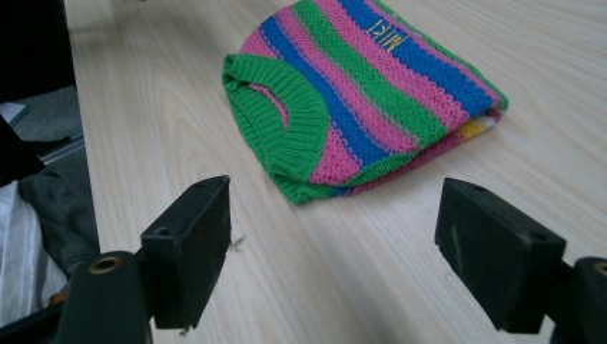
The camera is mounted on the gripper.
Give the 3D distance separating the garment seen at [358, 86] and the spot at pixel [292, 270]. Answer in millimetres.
114 mm.
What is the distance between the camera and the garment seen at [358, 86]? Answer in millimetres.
191 mm.
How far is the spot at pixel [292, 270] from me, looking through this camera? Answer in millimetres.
152 mm.
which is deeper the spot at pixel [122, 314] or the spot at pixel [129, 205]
The spot at pixel [129, 205].
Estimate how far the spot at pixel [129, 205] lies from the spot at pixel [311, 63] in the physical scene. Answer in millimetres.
148 mm.
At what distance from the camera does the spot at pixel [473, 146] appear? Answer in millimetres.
172 mm.
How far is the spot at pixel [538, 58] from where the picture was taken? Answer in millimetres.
199 mm.
